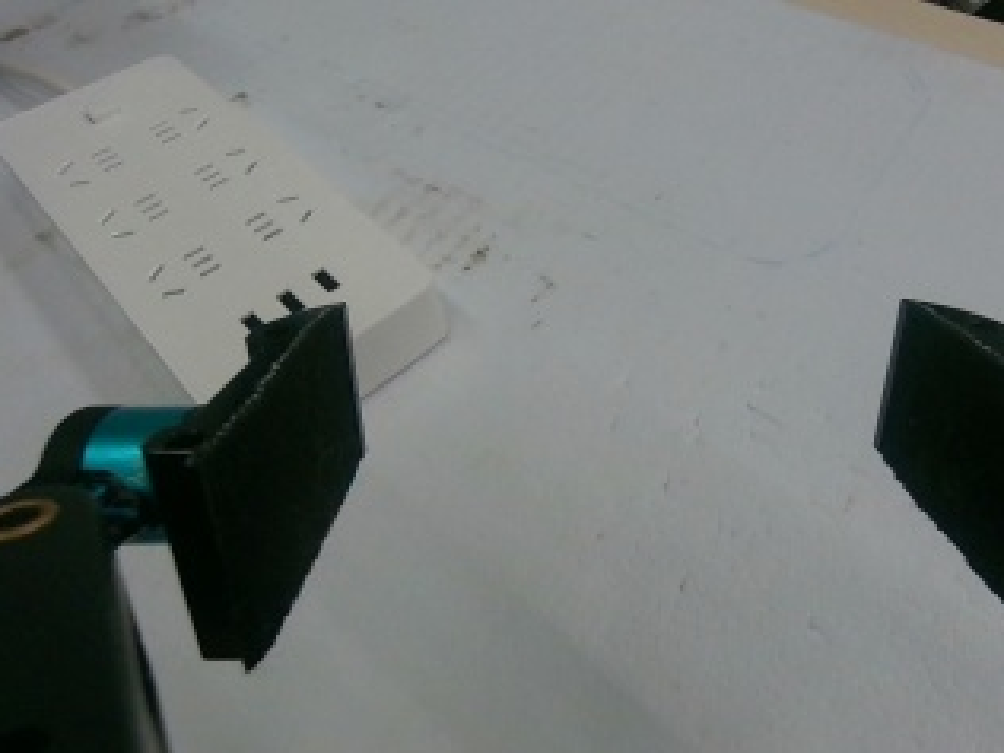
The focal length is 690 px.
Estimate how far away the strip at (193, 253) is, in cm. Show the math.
Real span ~ 8.7 cm
Edge pixels: (121, 310), (303, 167)
Apparent span = sqrt((303 - 121)**2 + (310 - 167)**2) = 231 px
Depth = focal length * real span / apparent span = 690 * 8.7 / 231 = 26.0 cm
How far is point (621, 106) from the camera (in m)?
0.345
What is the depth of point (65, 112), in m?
0.302
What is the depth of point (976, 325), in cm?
9.3
